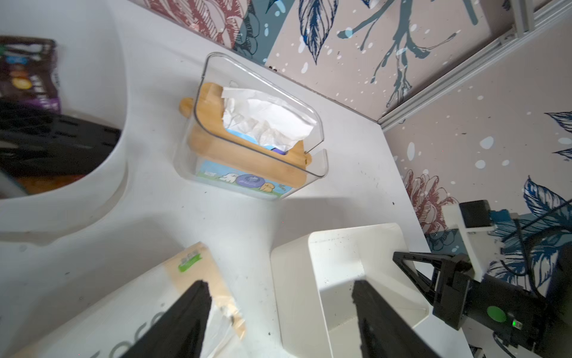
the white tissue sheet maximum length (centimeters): 12
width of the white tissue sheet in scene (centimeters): 6
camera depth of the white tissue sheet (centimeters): 25
